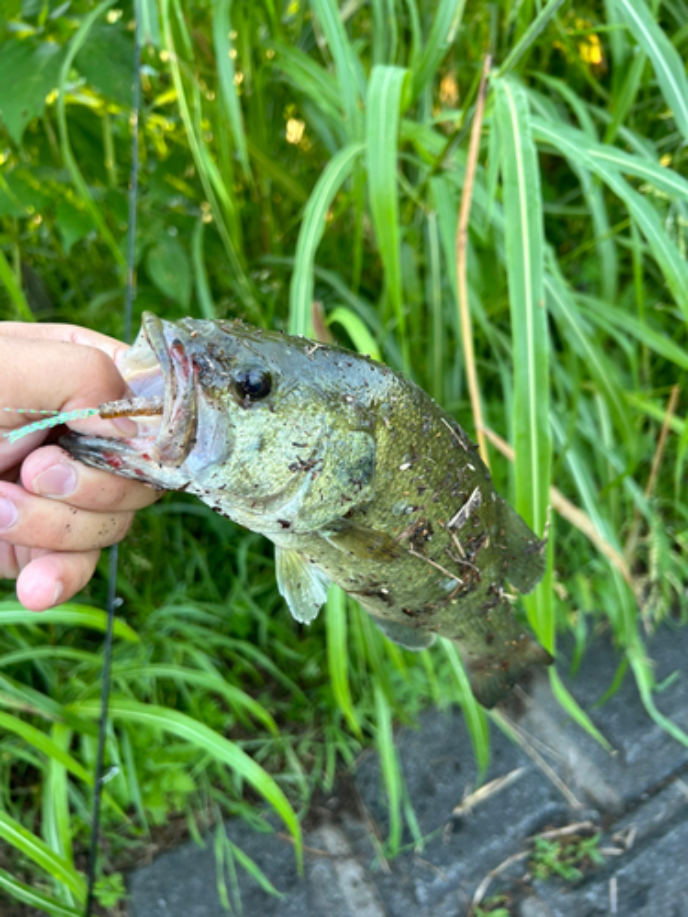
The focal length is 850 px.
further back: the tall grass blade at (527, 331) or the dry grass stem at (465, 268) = The dry grass stem.
